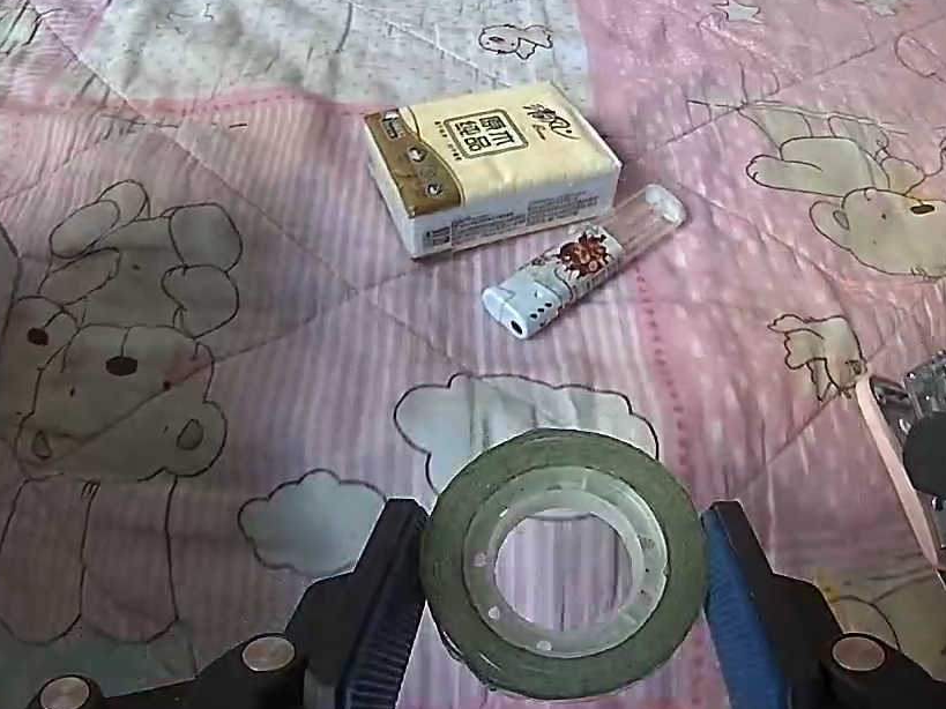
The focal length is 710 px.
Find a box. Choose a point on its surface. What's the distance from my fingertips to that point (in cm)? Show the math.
Where the fingertips would meet: at (560, 519), depth ~ 13.1 cm
Box: at (476, 168), depth ~ 22.3 cm
Forward = object depth - fingertip depth = 22.3 - 13.1 = 9.2 cm
Right of the fingertips ~ -2.7 cm
Down from the fingertips ~ -8.8 cm
Total distance = sqrt(forward**2 + right**2 + down**2) = sqrt(9.2**2 + (-2.7)**2 + (-8.8)**2) = 13.0 cm
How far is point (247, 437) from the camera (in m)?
0.18
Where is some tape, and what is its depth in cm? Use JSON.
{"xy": [597, 476], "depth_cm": 12.5}
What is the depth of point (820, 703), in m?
0.07
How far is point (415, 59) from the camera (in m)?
0.29
